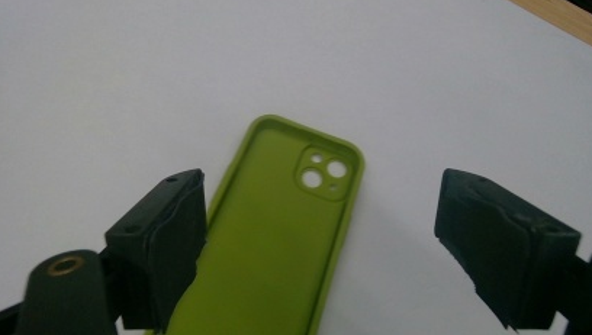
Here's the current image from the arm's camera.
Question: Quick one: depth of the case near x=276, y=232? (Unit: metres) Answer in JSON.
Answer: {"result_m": 0.179}

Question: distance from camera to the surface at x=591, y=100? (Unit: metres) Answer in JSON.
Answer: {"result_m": 0.263}

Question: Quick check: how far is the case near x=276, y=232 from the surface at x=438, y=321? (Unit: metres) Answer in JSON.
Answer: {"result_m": 0.100}

